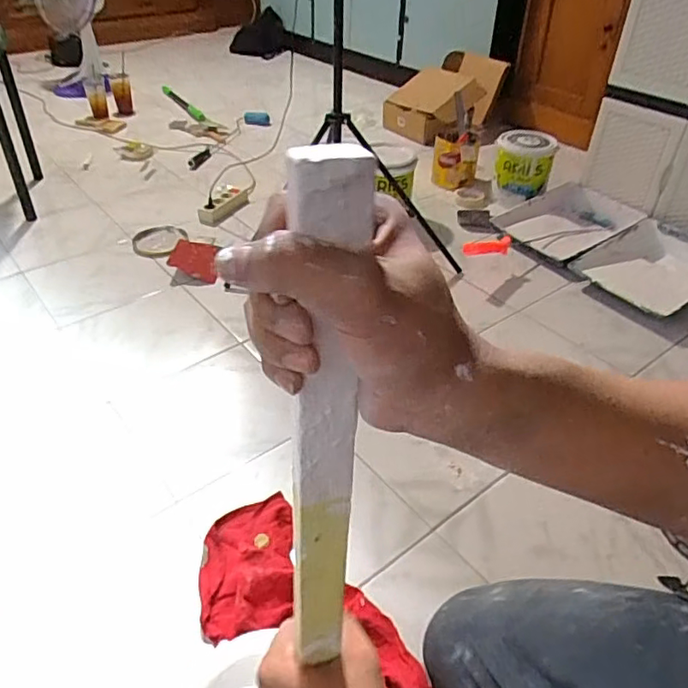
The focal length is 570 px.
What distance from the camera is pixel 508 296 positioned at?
146.3 centimetres

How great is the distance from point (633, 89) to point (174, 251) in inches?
53.29

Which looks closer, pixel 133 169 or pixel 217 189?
pixel 217 189

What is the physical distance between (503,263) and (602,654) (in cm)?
114.7

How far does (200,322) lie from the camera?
1343 millimetres

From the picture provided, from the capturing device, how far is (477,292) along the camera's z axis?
1465 millimetres

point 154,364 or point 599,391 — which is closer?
point 599,391

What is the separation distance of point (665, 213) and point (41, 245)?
1.831 m

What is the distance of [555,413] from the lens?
0.888ft

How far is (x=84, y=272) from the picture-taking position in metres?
1.442

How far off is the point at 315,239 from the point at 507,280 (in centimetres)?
137.0

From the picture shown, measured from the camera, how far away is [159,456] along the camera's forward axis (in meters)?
1.046

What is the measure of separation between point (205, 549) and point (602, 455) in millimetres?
725

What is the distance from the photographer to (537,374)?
0.267 metres

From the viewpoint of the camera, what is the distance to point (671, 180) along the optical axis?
1615mm

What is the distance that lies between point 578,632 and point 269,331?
0.495 meters

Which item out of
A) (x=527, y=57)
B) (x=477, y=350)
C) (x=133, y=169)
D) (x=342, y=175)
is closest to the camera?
(x=342, y=175)

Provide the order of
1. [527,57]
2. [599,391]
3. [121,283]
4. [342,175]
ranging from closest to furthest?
[342,175] < [599,391] < [121,283] < [527,57]

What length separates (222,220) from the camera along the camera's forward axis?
1730 millimetres

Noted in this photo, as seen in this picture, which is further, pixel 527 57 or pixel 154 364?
pixel 527 57

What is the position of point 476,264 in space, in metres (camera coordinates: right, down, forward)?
(0.351, -0.210, 1.520)

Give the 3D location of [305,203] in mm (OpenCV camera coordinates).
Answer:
(-15, -55, 223)

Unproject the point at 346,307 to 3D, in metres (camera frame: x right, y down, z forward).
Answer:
(0.001, -0.014, 0.220)
